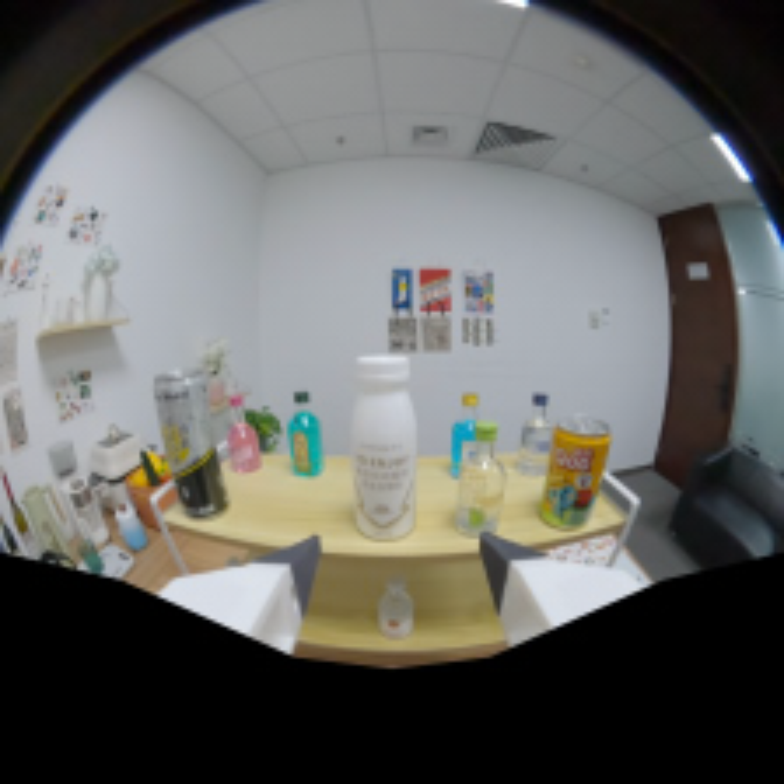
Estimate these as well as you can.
Input: Does the white plastic bottle at x=386, y=421 measure wider than 8.9 cm across? (Y/N)
Output: N
Input: How far off is the white plastic bottle at x=386, y=421 from whoever took this picture?
Output: Around 21.6 cm
